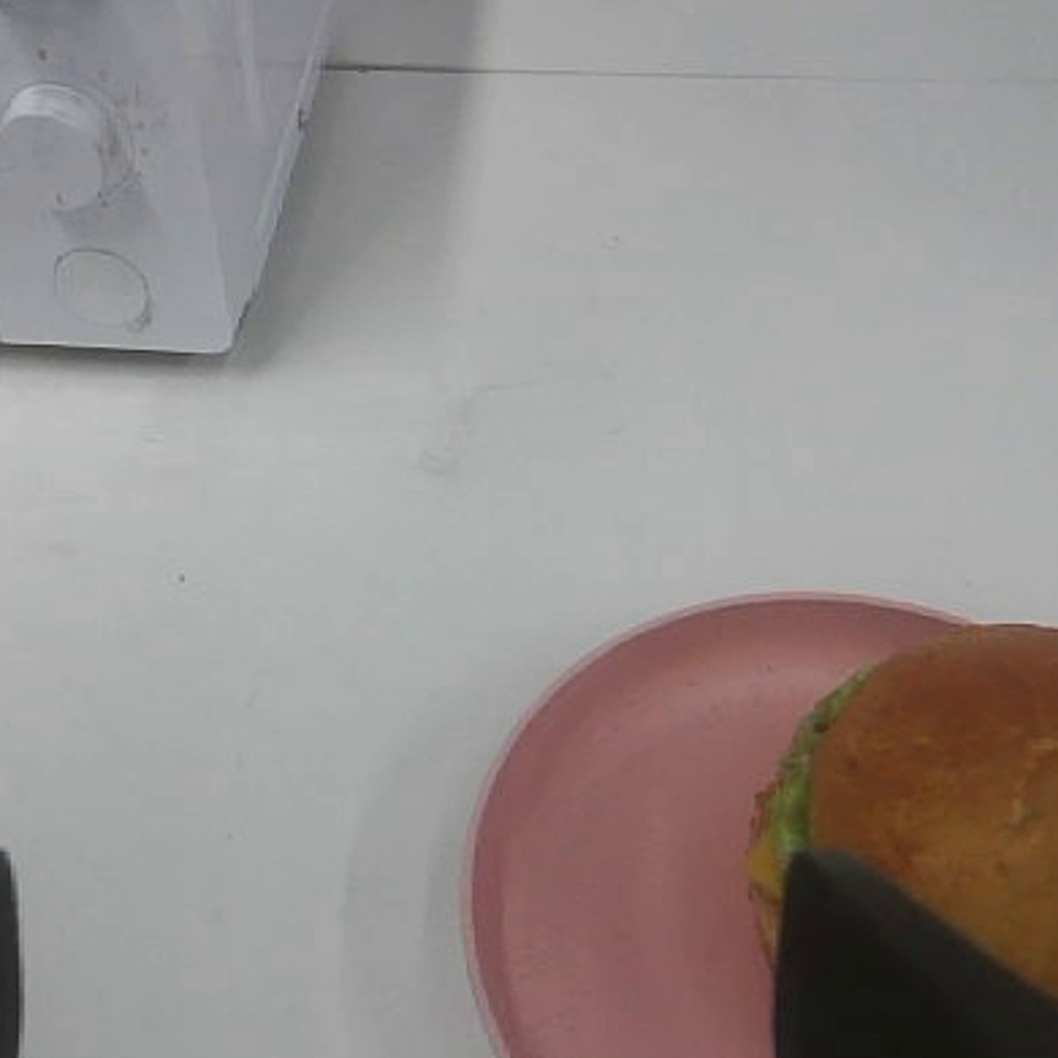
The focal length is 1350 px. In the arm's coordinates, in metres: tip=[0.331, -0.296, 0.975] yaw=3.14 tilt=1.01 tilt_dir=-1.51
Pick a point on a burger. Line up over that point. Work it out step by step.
Burger: pixel (1040, 820)
Where the gripper would land: below the image
Offset right in the image ≈ 0.119 m
Offset up in the image ≈ 0.079 m
Image right, in the arm's axes = (cos(yaw), sin(yaw)) = (cos(3.14), sin(3.14)) = (-1.000, 0.002)
Image up, in the arm's axes = (-sin(yaw), cos(yaw)) = (-0.002, -1.000)
Move = offset right · image right + offset up · image up = 0.119 · (-1.000, 0.002) + 0.079 · (-0.002, -1.000) = (-0.119, -0.079) m
Target = tip + move = (0.331, -0.296) + (-0.119, -0.079) = (0.212, -0.375) m
Distance to move = √((-0.119)² + (-0.079)²) = 0.143 m
Lined up before moving (within 0.02 m)? 0.143 ≥ 0.02, so no
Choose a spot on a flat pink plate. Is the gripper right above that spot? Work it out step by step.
Flat pink plate: pixel (619, 918)
Where the gripper would land: below the image
Offset right in the image ≈ 0.042 m
Offset up in the image ≈ 0.101 m
Image right, in the arm's axes = (cos(yaw), sin(yaw)) = (cos(3.14), sin(3.14)) = (-1.000, 0.002)
Image up, in the arm's axes = (-sin(yaw), cos(yaw)) = (-0.002, -1.000)
Move = offset right · image right + offset up · image up = 0.042 · (-1.000, 0.002) + 0.101 · (-0.002, -1.000) = (-0.042, -0.101) m
Target = tip + move = (0.331, -0.296) + (-0.042, -0.101) = (0.289, -0.397) m
Distance to move = √((-0.042)² + (-0.101)²) = 0.109 m
Lined up (within 0.02 m)? 0.109 ≥ 0.02, so no
